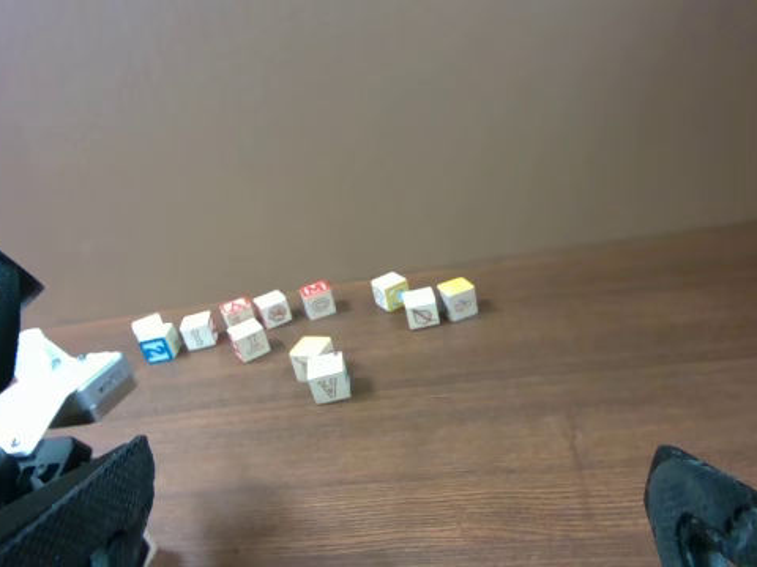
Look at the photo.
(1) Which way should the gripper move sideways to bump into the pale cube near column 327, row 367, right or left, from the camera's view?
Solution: Left.
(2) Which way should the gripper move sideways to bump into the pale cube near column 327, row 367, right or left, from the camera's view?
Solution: Left.
